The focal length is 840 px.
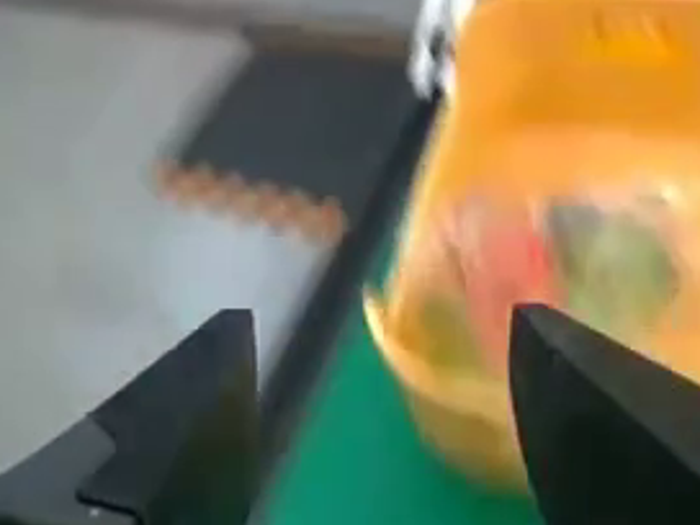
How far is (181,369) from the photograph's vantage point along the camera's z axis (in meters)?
0.084

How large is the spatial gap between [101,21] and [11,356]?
0.833 metres

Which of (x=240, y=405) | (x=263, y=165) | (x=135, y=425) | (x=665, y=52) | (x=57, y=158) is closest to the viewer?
(x=135, y=425)

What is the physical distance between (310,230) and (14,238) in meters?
0.514

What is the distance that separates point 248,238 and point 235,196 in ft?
0.310

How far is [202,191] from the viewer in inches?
54.79

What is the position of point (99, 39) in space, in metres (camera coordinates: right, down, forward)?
(-0.528, -0.468, 1.699)

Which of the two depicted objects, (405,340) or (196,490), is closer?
(196,490)

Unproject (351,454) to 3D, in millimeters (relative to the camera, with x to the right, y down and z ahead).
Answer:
(0, 55, 244)

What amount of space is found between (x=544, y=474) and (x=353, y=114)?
1339 millimetres

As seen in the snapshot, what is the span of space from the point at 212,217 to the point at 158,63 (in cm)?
44.9

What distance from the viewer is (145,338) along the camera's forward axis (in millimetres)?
1223

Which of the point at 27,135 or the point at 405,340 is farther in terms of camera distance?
the point at 27,135

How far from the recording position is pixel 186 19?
66.97 inches

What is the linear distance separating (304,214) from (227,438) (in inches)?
47.81

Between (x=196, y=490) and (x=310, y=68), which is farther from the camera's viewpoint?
(x=310, y=68)

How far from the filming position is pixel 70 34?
172.6 cm

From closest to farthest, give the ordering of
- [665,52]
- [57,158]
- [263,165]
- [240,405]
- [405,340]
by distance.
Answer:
[240,405], [405,340], [665,52], [263,165], [57,158]

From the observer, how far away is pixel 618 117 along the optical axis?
299 mm

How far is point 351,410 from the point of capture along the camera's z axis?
0.830 feet

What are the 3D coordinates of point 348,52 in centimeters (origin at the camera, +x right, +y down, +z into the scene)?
(-0.4, -39.2, 154.0)

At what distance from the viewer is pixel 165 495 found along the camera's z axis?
0.064 meters

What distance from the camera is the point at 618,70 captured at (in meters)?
0.286
